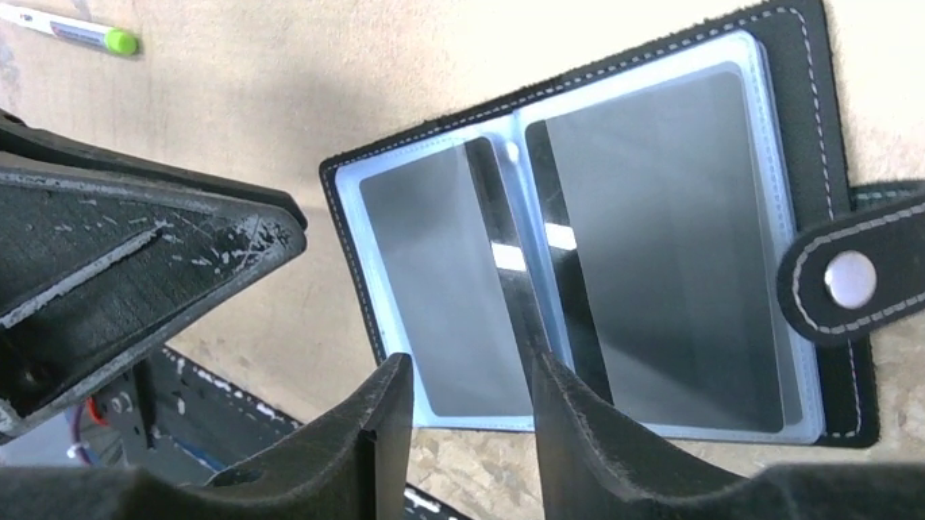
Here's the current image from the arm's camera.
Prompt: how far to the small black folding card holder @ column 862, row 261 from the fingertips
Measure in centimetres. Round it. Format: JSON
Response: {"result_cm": 9}

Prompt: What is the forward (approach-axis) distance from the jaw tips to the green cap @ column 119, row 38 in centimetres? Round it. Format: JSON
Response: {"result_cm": 16}

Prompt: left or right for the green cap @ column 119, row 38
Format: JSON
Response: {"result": "left"}

